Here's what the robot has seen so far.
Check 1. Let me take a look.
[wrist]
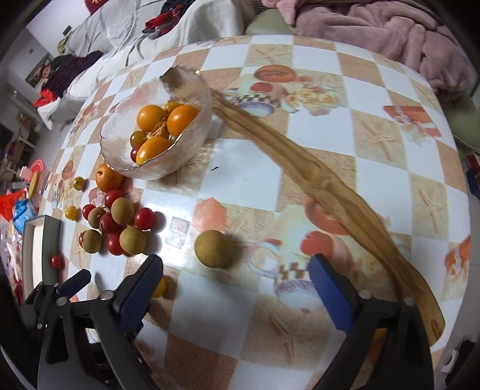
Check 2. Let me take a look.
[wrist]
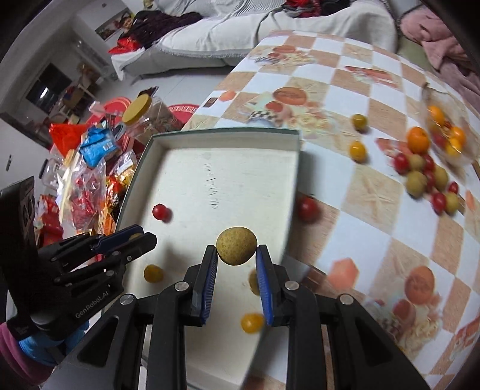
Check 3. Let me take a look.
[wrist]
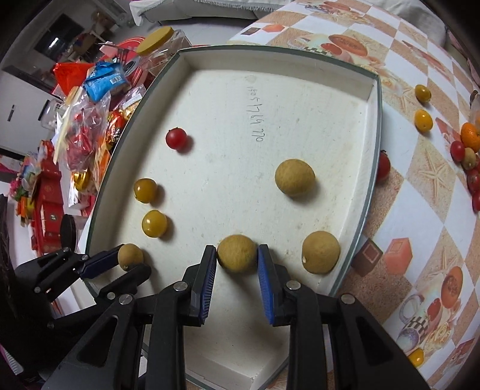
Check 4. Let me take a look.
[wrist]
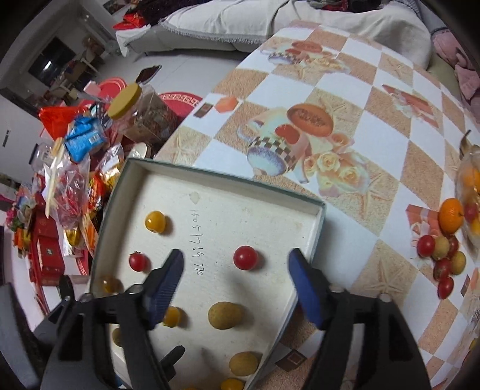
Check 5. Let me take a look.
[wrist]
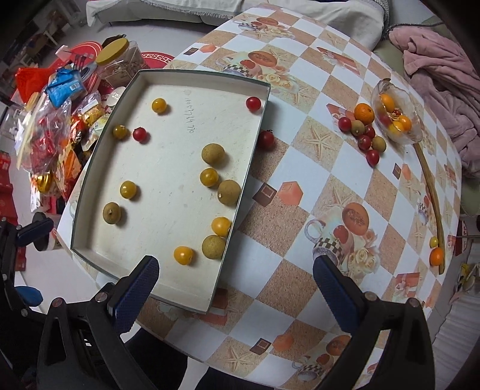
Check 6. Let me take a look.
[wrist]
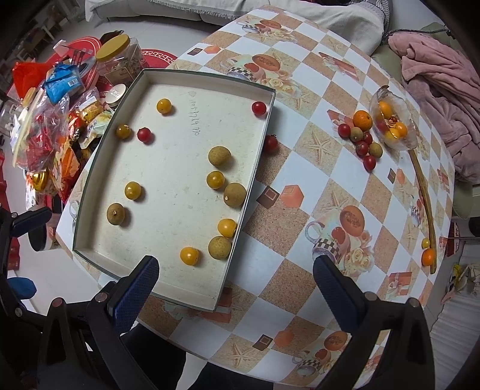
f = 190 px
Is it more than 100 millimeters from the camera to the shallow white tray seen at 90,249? Yes
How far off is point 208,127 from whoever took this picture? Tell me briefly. That's 230 millimeters.
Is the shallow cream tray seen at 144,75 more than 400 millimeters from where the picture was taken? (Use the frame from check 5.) No
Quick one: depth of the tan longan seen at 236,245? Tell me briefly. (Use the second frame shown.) Roughly 110 millimeters.
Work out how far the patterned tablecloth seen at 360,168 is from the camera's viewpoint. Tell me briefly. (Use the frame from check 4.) Somewhere near 145 millimeters.
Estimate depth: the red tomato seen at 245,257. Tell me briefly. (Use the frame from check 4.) It's 137 millimeters away.
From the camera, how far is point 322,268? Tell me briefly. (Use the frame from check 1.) Somewhere near 93 millimeters.
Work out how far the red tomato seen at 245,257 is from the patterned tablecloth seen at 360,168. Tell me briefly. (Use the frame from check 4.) Somewhere around 135 millimeters.
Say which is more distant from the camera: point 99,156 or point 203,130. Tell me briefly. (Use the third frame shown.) Point 99,156 is farther.
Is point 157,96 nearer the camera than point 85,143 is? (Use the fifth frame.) Yes
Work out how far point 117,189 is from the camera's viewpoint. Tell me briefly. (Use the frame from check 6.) 215 millimeters from the camera.
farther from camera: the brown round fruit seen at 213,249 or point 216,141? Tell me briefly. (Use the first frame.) Point 216,141 is further away.
